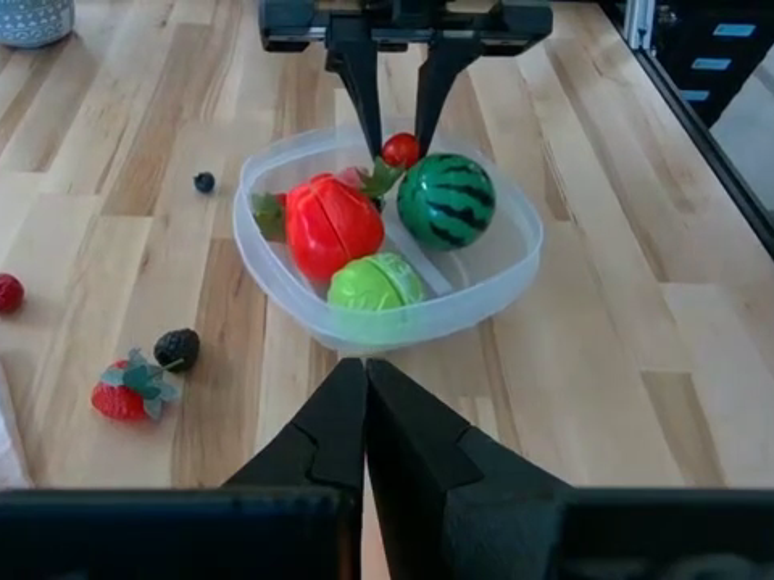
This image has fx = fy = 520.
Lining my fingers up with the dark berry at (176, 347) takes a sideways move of ninety-four millimetres left.
